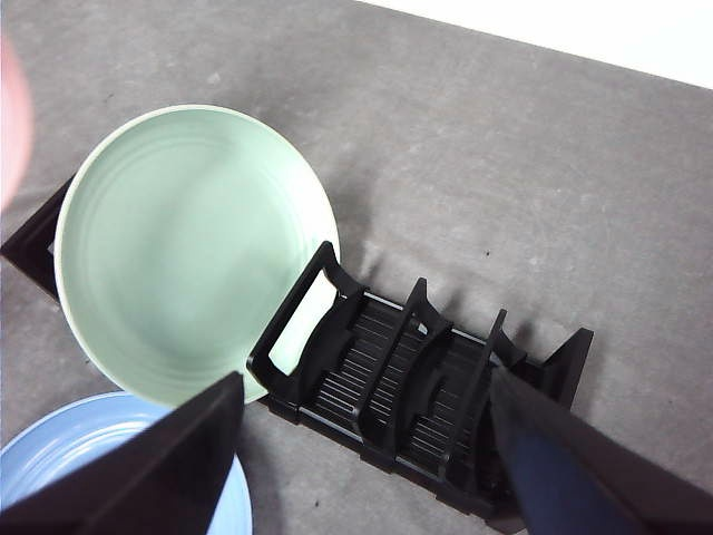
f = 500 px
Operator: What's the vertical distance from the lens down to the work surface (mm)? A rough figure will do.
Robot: It's 371mm up.
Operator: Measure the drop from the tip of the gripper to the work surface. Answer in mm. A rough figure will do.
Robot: The drop is 251mm.
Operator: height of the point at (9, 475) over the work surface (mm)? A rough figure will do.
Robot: It's 16mm up.
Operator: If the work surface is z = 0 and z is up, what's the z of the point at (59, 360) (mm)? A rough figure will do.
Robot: It's 0mm up.
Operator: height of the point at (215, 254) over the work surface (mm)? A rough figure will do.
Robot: Its height is 76mm.
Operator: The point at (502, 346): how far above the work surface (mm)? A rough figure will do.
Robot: Its height is 36mm.
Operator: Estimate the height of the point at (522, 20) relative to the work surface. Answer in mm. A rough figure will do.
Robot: Its height is 21mm.
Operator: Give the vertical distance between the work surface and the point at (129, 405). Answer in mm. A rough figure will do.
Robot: It's 21mm up.
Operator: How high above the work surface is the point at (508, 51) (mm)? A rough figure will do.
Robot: It's 0mm up.
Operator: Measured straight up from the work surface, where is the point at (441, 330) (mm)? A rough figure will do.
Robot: It's 28mm up.
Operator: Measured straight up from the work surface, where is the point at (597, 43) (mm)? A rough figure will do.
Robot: Its height is 18mm.
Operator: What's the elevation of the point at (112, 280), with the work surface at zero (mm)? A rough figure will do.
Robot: It's 119mm up.
